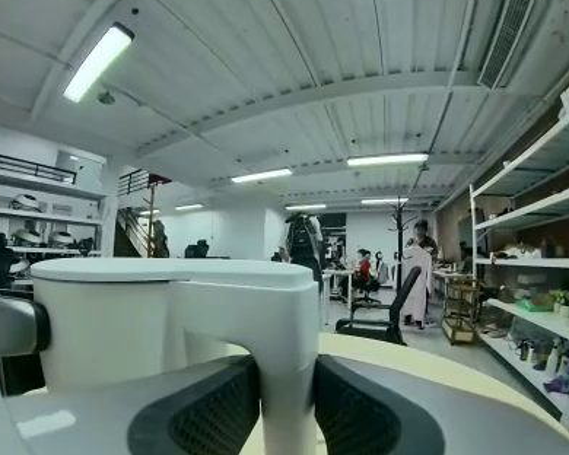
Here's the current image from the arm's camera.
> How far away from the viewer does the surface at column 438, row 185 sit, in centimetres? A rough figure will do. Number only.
424
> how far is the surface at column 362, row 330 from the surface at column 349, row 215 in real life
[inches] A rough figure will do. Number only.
151
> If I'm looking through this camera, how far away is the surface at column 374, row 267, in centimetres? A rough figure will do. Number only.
419
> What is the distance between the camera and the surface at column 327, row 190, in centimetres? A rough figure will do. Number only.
490
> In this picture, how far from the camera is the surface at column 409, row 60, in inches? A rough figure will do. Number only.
68
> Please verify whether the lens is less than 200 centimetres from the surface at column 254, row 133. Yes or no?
no
